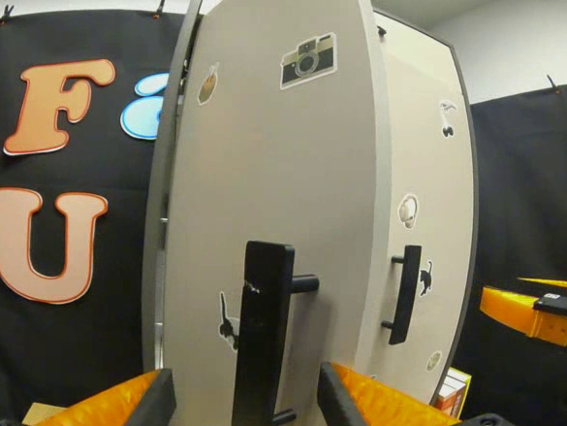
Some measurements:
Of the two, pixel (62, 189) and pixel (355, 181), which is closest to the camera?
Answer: Pixel (355, 181)
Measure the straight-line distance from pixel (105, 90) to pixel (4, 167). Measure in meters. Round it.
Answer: 0.34 m
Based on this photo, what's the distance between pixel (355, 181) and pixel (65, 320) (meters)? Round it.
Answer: 0.77 m
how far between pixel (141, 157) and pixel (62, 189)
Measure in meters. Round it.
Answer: 0.21 m
